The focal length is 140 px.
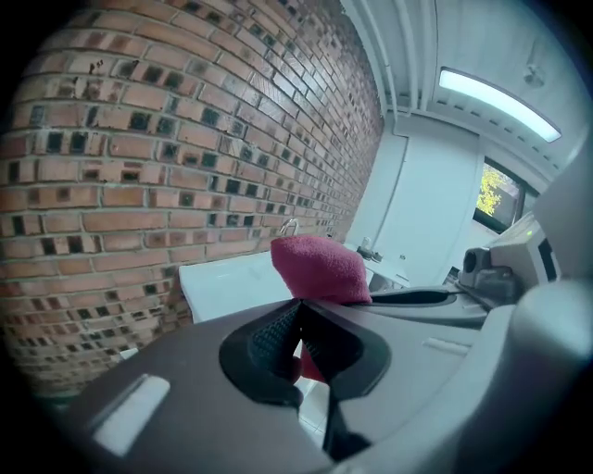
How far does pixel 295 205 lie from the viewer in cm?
72.3

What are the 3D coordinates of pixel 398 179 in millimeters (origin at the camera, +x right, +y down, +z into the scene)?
(1245, -695, 1439)

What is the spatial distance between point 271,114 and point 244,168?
0.214 meters

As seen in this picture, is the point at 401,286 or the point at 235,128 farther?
the point at 401,286

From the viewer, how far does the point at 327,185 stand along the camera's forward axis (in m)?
0.891

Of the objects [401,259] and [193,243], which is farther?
[401,259]

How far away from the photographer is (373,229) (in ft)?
5.495

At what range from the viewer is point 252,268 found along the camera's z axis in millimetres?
567

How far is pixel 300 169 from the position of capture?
0.631m

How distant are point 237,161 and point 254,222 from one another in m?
0.247

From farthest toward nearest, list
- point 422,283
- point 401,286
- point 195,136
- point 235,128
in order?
point 422,283
point 401,286
point 235,128
point 195,136

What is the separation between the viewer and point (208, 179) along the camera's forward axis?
1.137ft

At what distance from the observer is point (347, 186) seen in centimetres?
118.6

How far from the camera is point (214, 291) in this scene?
0.388 m

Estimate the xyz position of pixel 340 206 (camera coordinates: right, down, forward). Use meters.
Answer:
(0.393, -0.263, 1.247)

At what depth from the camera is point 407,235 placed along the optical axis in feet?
4.678

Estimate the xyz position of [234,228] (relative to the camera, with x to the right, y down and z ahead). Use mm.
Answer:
(-235, -26, 495)

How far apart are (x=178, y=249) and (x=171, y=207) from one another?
0.436 ft

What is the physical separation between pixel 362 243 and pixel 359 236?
0.123 metres

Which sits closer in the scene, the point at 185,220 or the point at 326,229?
the point at 185,220

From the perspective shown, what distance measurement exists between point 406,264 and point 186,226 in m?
2.002

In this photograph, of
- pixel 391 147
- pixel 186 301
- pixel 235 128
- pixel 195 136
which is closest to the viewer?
pixel 195 136

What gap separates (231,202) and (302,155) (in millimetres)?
390
